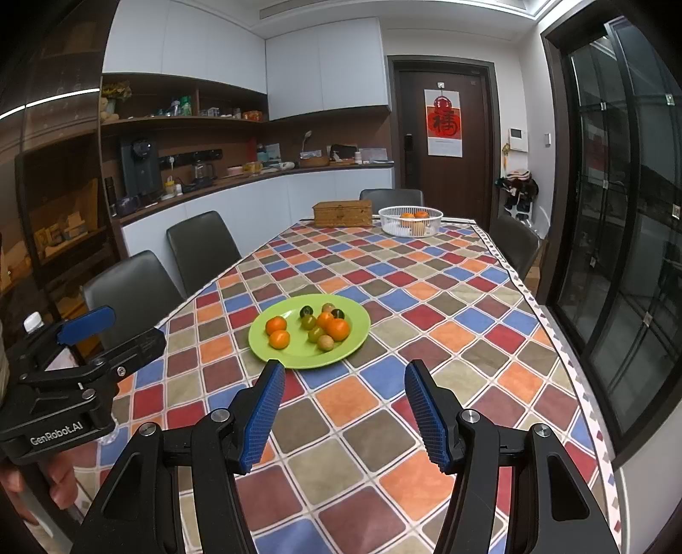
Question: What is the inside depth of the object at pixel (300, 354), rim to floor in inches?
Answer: 0.6

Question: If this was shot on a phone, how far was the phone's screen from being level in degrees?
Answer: 65

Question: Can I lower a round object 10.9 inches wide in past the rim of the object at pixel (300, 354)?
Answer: no

